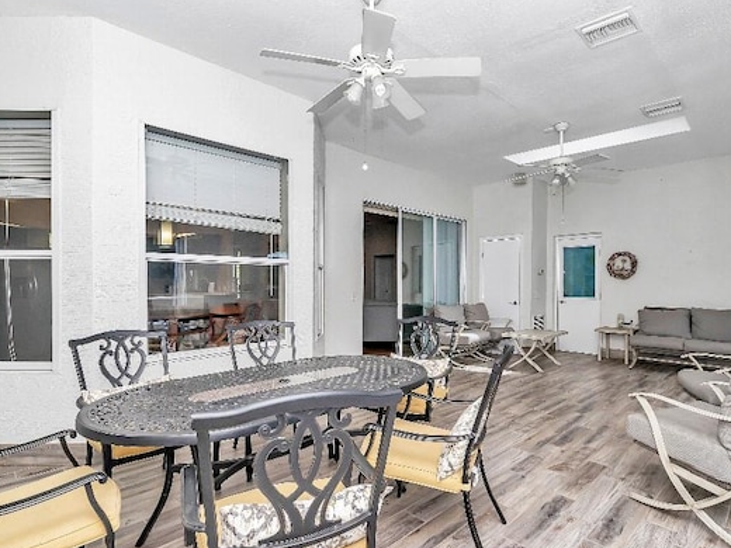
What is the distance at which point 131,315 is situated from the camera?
3.46 m

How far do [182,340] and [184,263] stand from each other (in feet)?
2.25

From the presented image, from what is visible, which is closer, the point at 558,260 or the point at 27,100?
the point at 27,100

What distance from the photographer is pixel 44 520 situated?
1562mm

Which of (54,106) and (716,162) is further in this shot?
(716,162)

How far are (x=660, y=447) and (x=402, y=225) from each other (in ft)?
17.5

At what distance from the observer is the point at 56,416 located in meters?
3.35

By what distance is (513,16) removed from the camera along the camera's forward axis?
301cm

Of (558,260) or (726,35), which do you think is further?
(558,260)

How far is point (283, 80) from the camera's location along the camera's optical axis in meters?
4.18

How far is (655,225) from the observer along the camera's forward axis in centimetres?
686

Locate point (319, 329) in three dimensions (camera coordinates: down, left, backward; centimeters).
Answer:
(66, 53, -520)

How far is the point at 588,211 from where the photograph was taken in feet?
24.9

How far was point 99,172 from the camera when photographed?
132 inches

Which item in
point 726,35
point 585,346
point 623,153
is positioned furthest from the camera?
point 585,346

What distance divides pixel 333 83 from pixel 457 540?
3.81 m

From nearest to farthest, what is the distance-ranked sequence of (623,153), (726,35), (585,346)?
1. (726,35)
2. (623,153)
3. (585,346)

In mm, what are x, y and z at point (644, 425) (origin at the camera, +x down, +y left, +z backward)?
(875, -1618, -2421)

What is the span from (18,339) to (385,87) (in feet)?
11.0

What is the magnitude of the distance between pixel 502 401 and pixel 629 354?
3643mm

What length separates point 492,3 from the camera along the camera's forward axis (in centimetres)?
287

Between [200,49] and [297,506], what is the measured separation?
366 cm

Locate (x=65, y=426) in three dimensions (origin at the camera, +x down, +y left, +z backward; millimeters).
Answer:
(1138, 2224, -3342)
